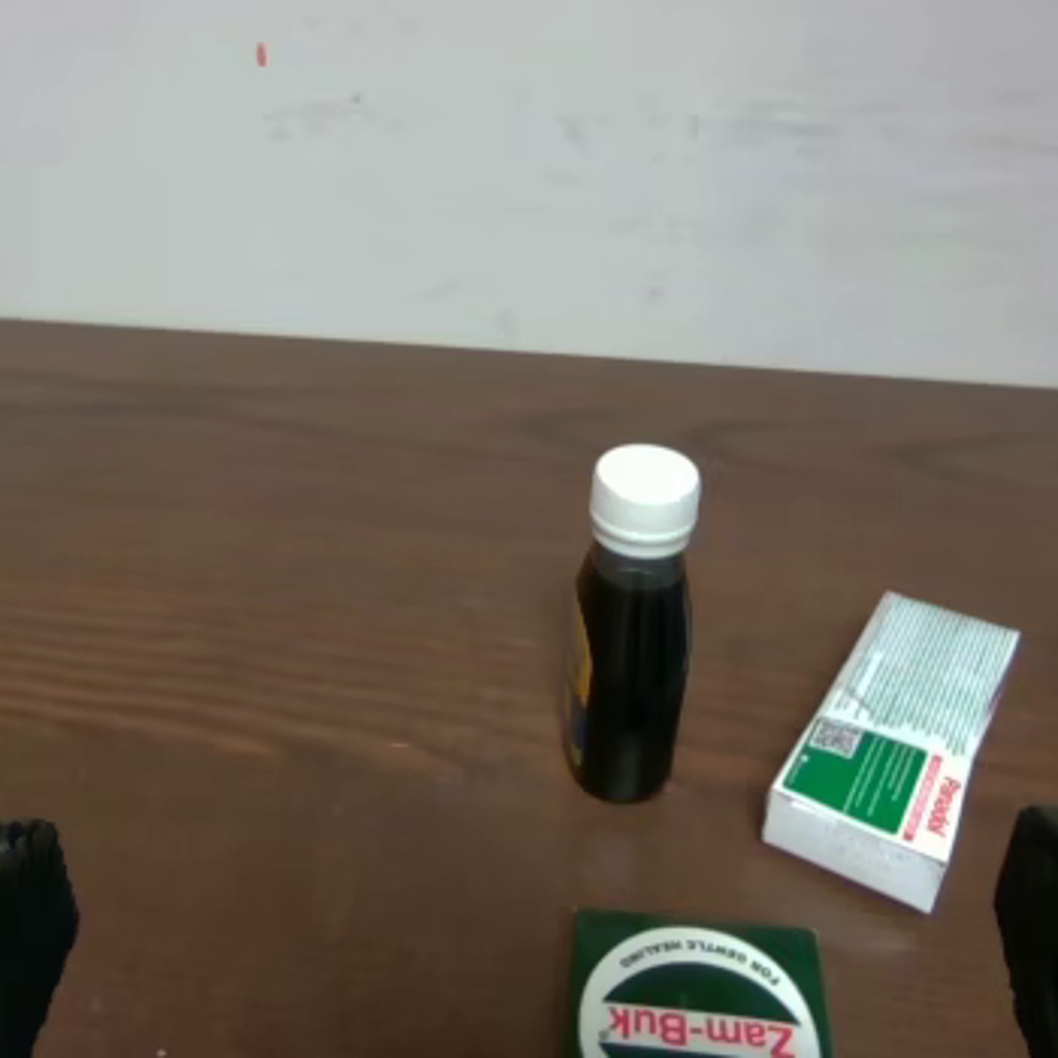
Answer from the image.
Query: How wide is the white cap at x=642, y=479, so I know how far to open the claw?
A: 5.1 centimetres B: 2.8 centimetres C: 9.2 centimetres D: 16.5 centimetres
Result: B
